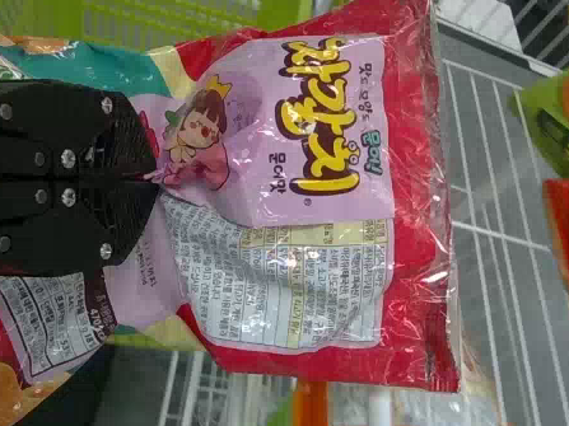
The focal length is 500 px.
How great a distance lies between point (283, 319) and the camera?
5.72 inches

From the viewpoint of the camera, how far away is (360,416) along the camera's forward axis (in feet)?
1.307

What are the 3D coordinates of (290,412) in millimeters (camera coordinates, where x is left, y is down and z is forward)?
(-6, 162, 420)

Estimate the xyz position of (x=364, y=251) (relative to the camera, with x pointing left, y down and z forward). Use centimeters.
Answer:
(-2.3, 1.1, 14.2)

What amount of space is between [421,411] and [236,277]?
0.336 meters

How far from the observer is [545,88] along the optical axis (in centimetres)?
40.3

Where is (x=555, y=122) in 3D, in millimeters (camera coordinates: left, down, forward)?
(-221, -73, 388)

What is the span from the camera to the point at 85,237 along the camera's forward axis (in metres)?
0.140

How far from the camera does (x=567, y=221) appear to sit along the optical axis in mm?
331

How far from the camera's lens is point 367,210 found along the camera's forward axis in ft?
0.464

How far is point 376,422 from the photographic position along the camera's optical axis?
245 mm

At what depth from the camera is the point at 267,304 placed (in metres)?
0.146

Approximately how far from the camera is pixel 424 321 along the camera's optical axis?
0.476ft
